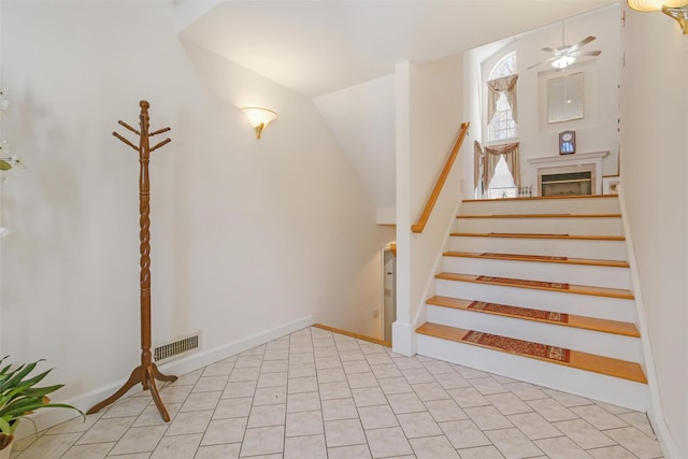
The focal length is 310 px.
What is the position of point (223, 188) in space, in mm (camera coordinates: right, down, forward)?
(-939, -317, 2377)

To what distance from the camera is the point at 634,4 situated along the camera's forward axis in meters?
1.11

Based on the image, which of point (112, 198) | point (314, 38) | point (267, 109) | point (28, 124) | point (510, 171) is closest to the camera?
point (28, 124)

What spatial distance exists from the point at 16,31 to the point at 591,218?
13.2 feet

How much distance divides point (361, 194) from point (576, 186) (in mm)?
6207

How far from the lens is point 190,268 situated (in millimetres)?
2182

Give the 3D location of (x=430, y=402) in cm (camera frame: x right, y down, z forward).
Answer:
(49, 98, 172)

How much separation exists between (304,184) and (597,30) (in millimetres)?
8170

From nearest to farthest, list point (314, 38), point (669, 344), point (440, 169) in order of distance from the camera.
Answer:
1. point (669, 344)
2. point (314, 38)
3. point (440, 169)

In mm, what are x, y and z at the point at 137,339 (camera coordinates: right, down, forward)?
(-1286, 682, 1902)

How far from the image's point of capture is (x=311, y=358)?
2.35 meters

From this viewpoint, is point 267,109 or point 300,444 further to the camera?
point 267,109

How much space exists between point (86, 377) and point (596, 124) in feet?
30.9

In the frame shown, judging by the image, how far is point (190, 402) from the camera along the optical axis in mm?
1770

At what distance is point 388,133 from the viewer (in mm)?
3170

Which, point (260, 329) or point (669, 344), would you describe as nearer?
point (669, 344)

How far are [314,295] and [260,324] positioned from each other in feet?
2.43

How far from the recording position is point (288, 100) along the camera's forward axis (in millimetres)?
2922

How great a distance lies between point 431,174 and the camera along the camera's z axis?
2785 mm

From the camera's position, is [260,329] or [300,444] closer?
[300,444]

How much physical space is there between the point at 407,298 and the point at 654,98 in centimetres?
182

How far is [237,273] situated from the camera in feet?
8.18

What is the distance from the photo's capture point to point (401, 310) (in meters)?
2.39
